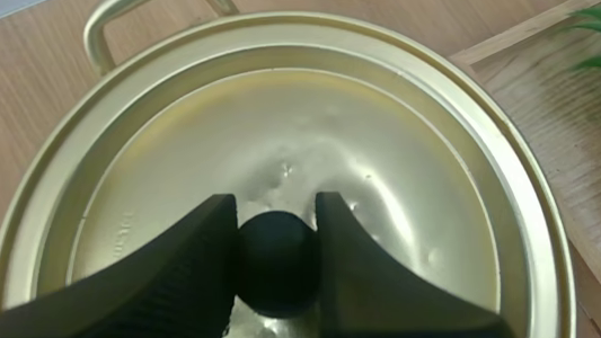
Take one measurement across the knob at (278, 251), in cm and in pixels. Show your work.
Actual size ≈ 2.8 cm
Opposite edges: (278, 211), (278, 318)
Size in the image = 318 - 211 = 107 px
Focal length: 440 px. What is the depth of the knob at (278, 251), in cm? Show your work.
Depth = focal length × actual size / size in the image = 440 × 2.8 / 107 = 11.5 cm
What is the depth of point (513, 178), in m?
0.14
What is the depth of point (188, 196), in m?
0.14
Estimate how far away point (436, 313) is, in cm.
6.1
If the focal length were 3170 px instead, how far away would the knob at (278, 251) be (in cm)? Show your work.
Depth = focal length × actual size / size in the image = 3170 × 2.8 / 107 = 83.0 cm
